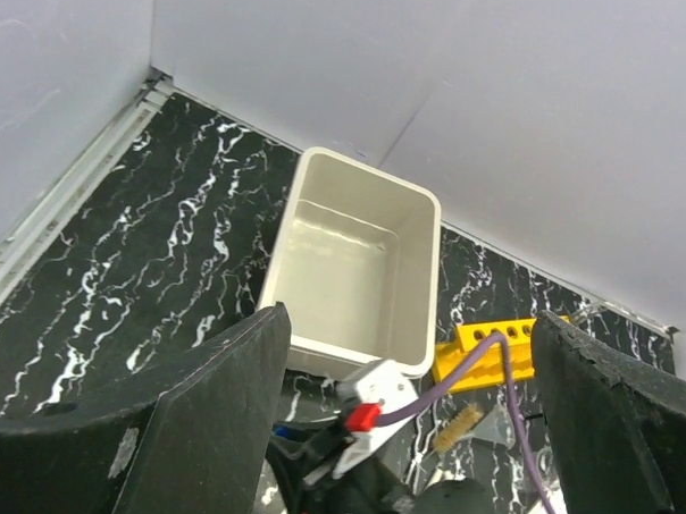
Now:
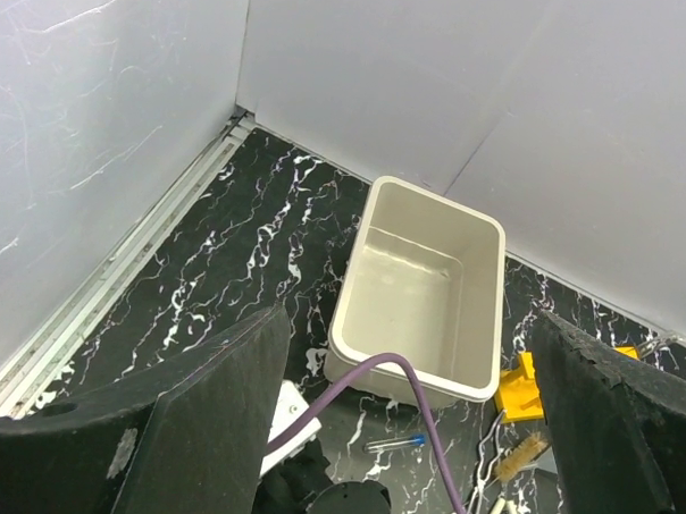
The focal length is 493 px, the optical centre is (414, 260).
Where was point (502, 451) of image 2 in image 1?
[439, 422]
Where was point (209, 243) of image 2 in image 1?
[124, 220]
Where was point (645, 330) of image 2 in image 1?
[578, 298]
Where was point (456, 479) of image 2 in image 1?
[394, 453]
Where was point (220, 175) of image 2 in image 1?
[135, 145]
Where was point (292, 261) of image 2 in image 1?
[218, 237]
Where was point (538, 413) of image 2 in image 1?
[476, 383]
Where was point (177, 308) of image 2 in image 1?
[89, 291]
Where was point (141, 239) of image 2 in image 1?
[44, 217]
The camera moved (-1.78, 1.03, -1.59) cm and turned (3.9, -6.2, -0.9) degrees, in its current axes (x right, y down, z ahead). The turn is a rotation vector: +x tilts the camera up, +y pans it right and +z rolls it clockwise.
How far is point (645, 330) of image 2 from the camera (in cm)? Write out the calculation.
Same point in image 1: (578, 298)
Lens distortion: small
With the camera's turn undone = (578, 298) rotated by (-3.9, 6.2, 0.9) degrees = (640, 338)
Parallax in y = 338 - 330 = 8 px, too small to triangulate
Depth by eye ~ 97.1 cm
